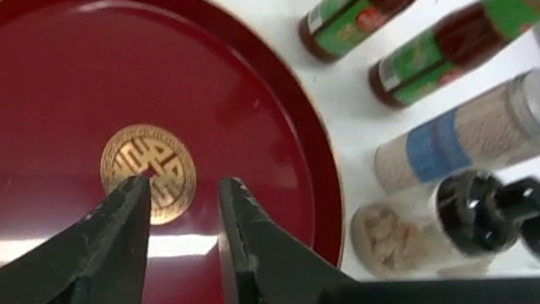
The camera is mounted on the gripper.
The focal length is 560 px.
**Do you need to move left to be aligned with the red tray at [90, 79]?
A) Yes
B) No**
A)

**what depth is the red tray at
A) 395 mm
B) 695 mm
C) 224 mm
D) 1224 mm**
A)

